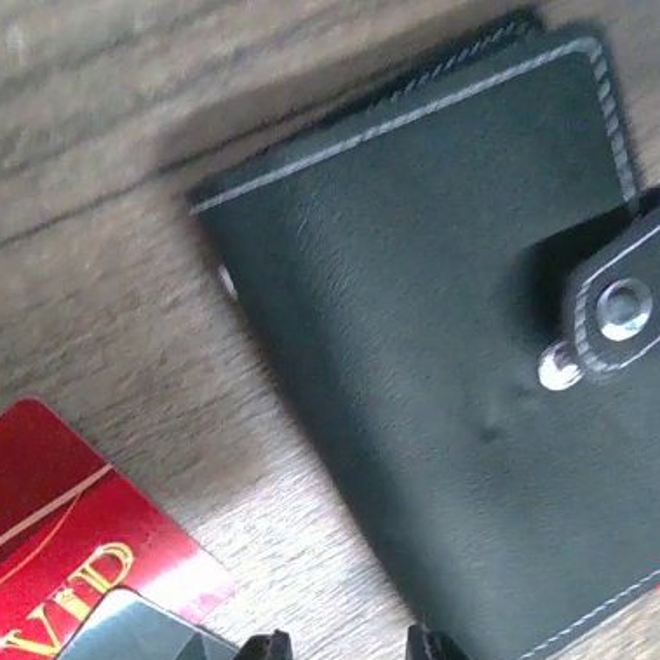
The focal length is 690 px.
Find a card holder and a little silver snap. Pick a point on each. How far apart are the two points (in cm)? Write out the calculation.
Card holder: pixel (469, 291), depth ≈ 11.6 cm
Little silver snap: pixel (624, 309), depth ≈ 11.6 cm
Difference in the image plane ≈ 2.7 cm
Depth difference = 11.6 − 11.6 = 0.0 cm
Straight-line distance = √(difference in the image plane² + depth difference²) = √(2.7² + 0.0²) = 2.7 cm
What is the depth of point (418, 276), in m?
0.113
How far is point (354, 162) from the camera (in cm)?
10.7
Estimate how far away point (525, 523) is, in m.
0.131
